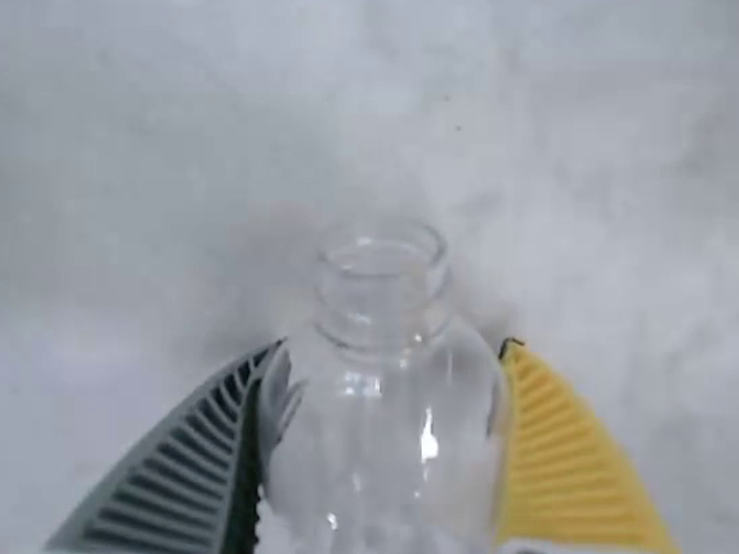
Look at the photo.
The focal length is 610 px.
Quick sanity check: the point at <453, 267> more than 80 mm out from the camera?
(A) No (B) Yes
B
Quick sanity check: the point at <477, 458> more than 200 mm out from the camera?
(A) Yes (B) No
B
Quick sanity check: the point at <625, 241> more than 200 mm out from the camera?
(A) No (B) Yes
A
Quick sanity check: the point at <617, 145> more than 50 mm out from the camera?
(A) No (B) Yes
B
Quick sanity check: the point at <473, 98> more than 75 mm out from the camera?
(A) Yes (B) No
A
